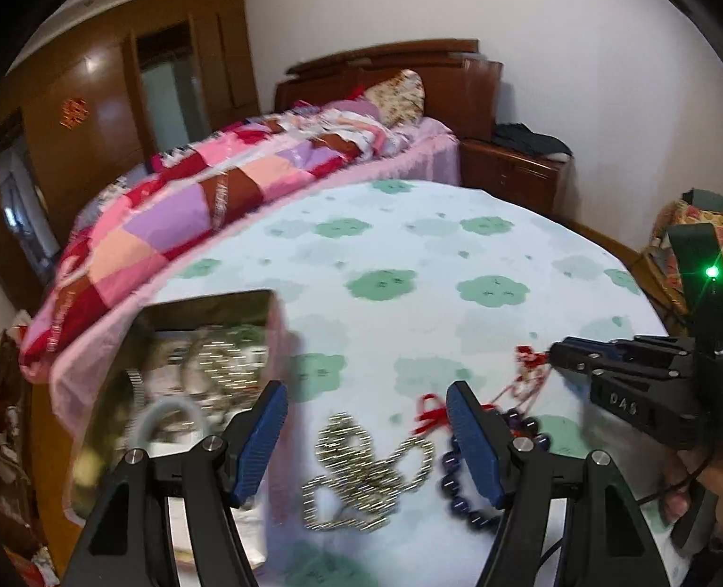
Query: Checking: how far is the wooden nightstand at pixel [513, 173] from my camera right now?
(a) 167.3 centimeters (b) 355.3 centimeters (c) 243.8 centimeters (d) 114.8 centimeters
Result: d
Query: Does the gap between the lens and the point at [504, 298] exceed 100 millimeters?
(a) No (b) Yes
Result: b
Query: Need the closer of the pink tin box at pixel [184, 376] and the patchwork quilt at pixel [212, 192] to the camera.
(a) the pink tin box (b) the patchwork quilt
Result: a
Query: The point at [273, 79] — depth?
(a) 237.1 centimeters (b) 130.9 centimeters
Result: a
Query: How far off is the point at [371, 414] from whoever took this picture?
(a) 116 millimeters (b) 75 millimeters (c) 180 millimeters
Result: c
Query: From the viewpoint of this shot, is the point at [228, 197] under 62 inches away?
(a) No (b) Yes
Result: b
